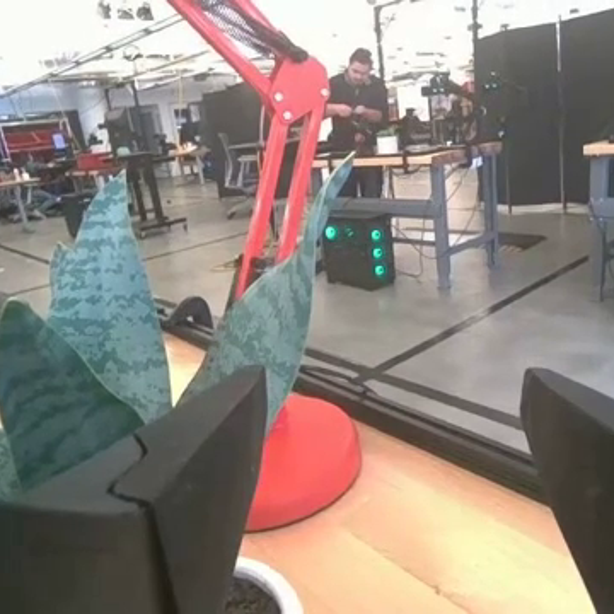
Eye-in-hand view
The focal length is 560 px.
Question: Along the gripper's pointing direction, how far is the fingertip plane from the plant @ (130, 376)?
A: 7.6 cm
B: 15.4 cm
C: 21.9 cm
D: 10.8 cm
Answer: A

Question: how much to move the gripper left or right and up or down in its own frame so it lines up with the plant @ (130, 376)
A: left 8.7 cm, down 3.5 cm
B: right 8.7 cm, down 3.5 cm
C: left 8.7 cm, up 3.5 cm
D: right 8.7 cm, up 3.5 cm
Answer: A

